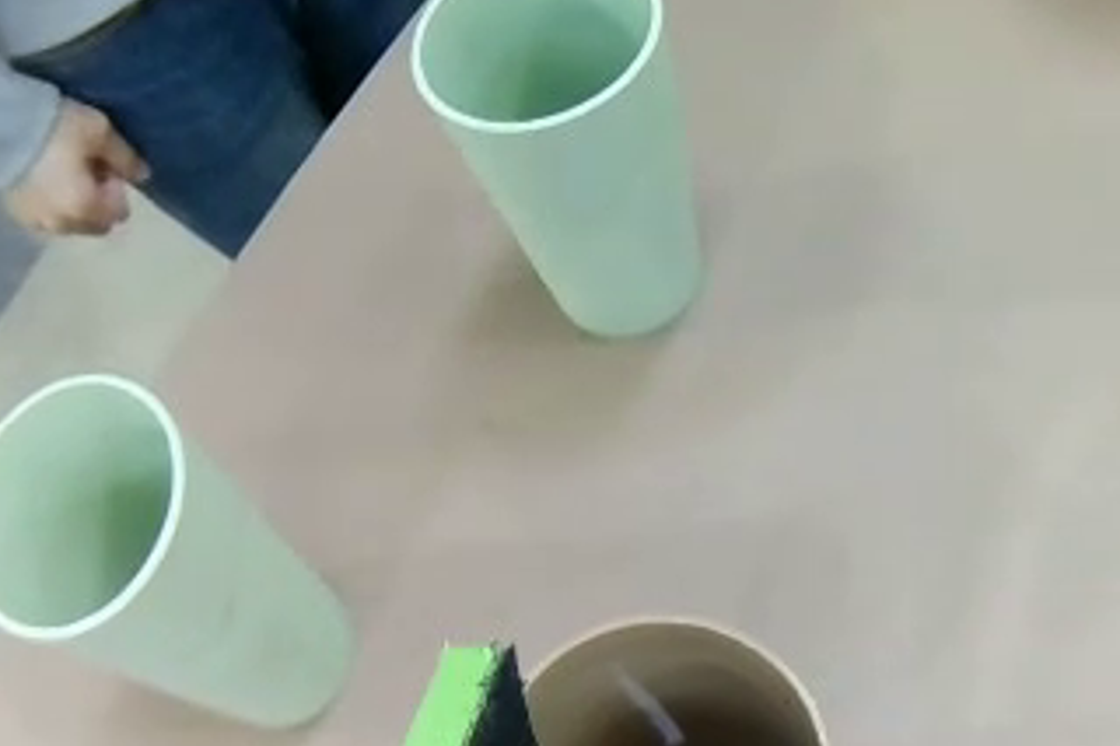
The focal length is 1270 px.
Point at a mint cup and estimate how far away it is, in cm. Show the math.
Location: (544, 64)
Endpoints: (466, 160), (679, 120)
Apparent size = sqrt((679 - 466)^2 + (160 - 120)^2) = 217 px
True size: about 7.6 cm
Distance = focal length * true size / apparent size = 1270 * 7.6 / 217 = 44.5 cm
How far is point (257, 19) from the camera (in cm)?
80.1
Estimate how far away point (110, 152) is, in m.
0.725
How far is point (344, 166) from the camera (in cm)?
61.1
